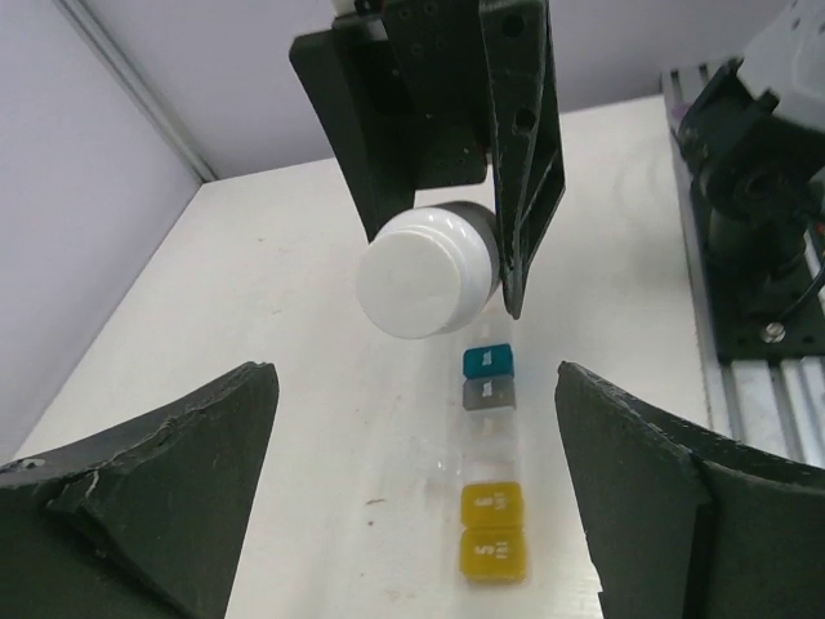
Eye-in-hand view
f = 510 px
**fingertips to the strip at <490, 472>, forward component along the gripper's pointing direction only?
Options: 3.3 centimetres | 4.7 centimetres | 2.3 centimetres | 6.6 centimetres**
6.6 centimetres

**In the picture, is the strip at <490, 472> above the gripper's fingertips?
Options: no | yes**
no

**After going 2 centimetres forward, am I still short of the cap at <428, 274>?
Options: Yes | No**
Yes

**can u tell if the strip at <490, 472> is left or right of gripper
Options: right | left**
right

